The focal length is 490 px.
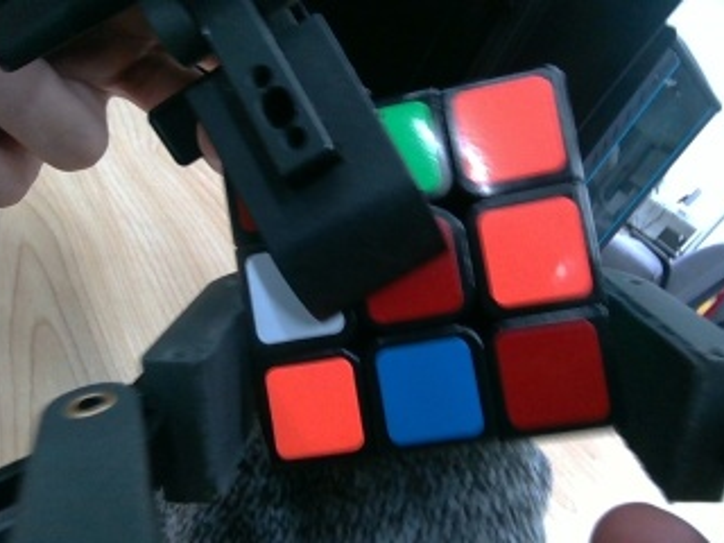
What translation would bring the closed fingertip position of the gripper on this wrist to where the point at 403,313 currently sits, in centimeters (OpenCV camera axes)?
(-0.8, -0.1, -4.8)

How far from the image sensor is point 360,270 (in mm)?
60

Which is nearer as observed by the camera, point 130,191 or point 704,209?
point 130,191

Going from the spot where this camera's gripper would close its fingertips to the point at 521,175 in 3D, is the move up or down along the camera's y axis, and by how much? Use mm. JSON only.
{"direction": "up", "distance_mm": 19}

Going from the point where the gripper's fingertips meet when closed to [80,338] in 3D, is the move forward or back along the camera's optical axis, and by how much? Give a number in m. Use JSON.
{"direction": "forward", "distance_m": 0.085}

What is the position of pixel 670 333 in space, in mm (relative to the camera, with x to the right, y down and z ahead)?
(49, 10, 76)

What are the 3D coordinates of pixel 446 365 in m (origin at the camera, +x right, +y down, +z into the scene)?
(0.011, 0.012, 0.064)

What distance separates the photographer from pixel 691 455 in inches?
2.79

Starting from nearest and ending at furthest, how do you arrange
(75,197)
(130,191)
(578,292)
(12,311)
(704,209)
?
(578,292), (12,311), (75,197), (130,191), (704,209)

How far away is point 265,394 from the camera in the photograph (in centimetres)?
6.8

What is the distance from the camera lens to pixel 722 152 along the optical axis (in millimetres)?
3768

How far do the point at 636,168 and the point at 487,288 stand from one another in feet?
6.462

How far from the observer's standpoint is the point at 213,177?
14.68 inches

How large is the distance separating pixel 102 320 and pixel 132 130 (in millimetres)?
212

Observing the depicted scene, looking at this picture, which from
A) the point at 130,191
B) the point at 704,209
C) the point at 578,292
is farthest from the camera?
the point at 704,209

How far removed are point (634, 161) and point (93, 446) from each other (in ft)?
6.493

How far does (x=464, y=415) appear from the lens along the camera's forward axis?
0.210ft

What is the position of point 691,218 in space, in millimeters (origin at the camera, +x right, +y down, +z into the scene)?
(2817, -454, 4057)

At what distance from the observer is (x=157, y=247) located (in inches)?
10.59

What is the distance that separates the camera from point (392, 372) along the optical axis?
0.065 meters

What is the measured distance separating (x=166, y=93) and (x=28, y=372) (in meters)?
0.112

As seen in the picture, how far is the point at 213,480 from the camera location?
0.255ft

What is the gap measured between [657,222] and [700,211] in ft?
1.109

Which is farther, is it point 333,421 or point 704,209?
point 704,209

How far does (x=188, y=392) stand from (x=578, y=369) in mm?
55

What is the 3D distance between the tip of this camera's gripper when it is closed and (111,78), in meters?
0.093

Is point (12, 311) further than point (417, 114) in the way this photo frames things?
Yes
